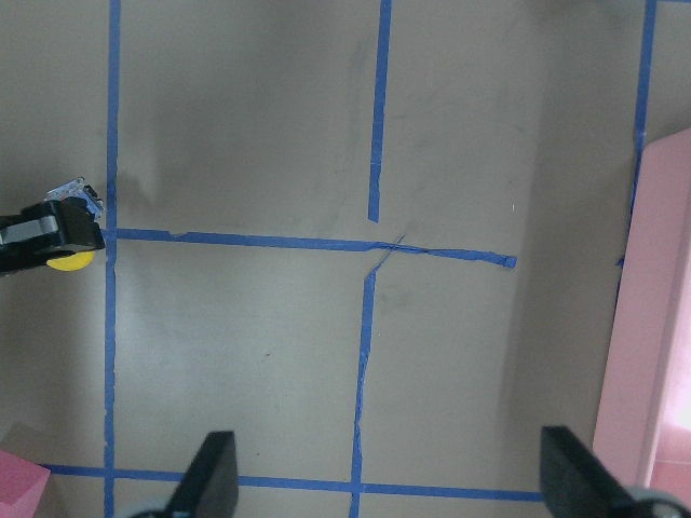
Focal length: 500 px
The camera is 46.8 centimetres above the table.
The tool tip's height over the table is 31.6 centimetres.
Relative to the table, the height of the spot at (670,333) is 9.6 centimetres.
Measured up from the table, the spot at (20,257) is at 14.9 centimetres.
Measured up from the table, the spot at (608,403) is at 2.1 centimetres.
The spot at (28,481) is 2.3 centimetres above the table.
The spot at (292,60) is 0.0 centimetres above the table.
